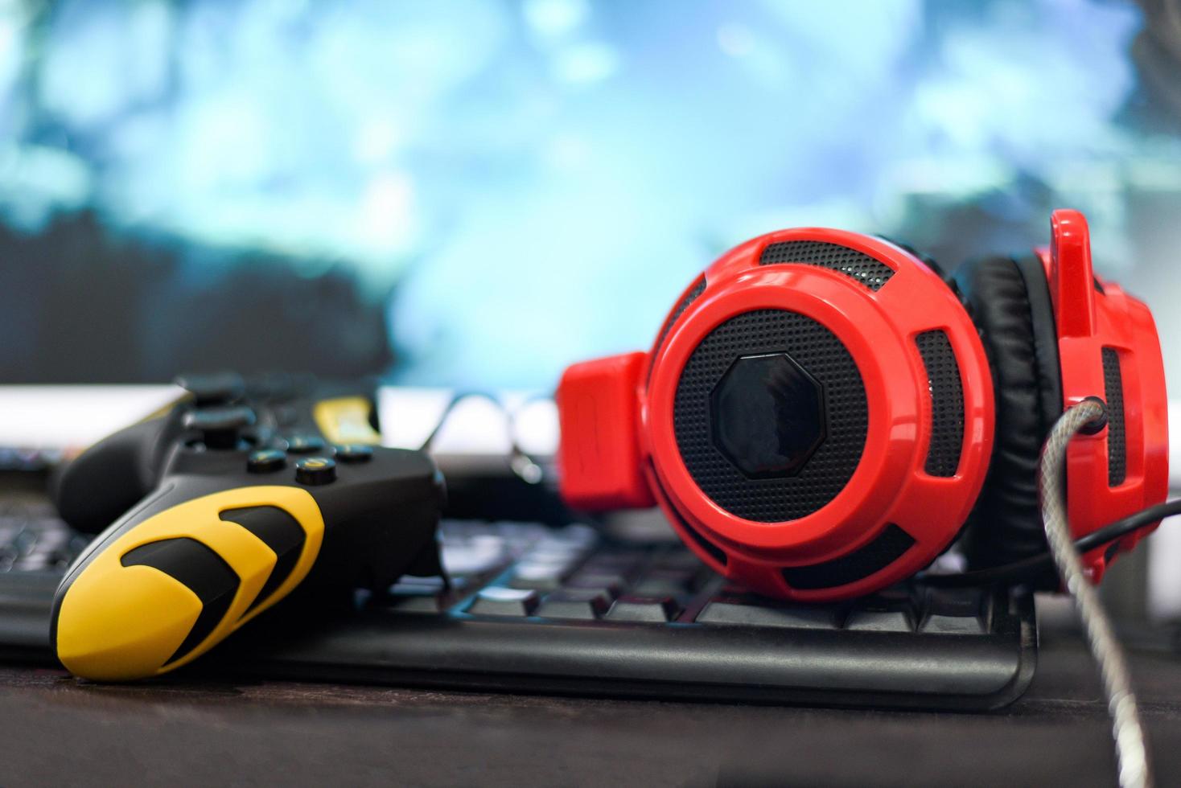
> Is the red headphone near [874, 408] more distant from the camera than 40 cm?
No
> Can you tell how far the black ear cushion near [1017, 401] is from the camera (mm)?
305 mm or so.
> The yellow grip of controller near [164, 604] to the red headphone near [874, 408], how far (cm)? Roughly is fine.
19 cm or so.
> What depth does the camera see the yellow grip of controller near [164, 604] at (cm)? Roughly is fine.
29 cm.
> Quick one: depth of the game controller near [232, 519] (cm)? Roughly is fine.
31 cm.
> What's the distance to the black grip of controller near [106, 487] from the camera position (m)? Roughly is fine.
About 0.41 m from the camera.
